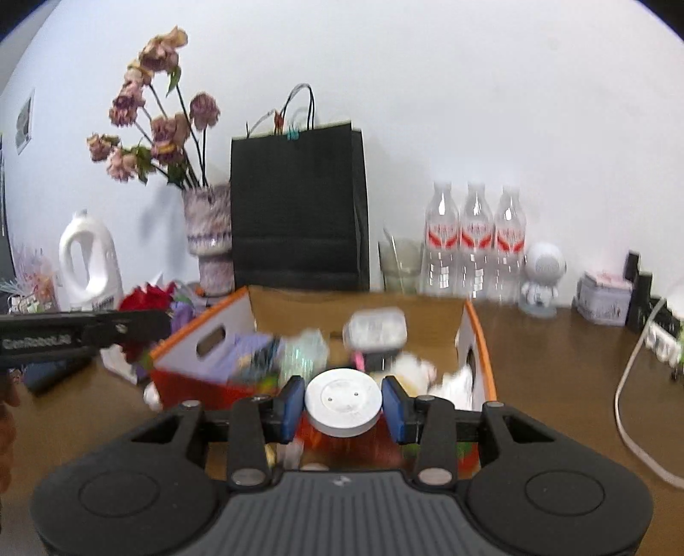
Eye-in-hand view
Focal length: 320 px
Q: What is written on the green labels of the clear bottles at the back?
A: The labels are red and white, not green.
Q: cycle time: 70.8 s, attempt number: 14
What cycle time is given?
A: 70.8 s
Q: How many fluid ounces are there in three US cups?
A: Three US cups is 24 US fluid ounces.
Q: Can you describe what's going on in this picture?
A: A gripper holds a round white object between its blue-tipped fingers, in front of an open box filled with assorted items. The box sits on a brown table against a white wall. Behind and around it are a tall bag, a vase of flowers, clear bottles and other household things.
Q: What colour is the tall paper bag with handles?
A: Black
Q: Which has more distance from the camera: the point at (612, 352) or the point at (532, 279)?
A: The point at (532, 279).
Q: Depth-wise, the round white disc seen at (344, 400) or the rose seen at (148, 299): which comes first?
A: The round white disc.
